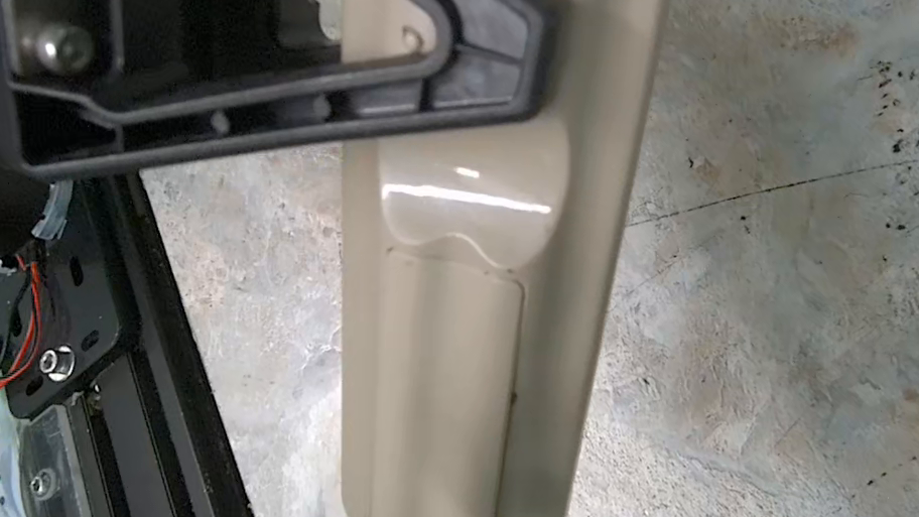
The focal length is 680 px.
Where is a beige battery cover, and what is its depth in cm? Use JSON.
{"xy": [480, 213], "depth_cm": 10.5}
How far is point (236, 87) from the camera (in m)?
0.10
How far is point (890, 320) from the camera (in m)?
0.22
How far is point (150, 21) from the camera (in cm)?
10.1
